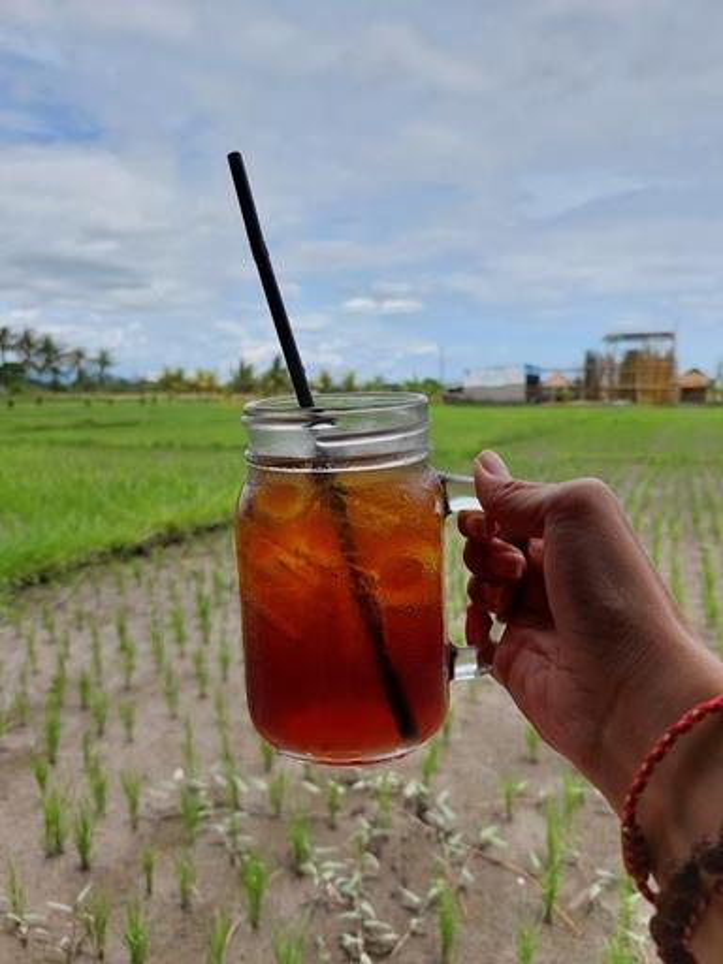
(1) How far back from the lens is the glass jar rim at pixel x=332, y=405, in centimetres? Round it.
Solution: The camera is 47 centimetres from the glass jar rim at pixel x=332, y=405.
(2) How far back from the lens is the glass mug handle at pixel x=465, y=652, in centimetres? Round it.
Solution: The camera is 52 centimetres from the glass mug handle at pixel x=465, y=652.
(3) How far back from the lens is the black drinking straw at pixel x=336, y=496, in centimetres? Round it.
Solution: The camera is 46 centimetres from the black drinking straw at pixel x=336, y=496.
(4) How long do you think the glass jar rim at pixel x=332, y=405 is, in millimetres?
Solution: About 61 millimetres, I think.
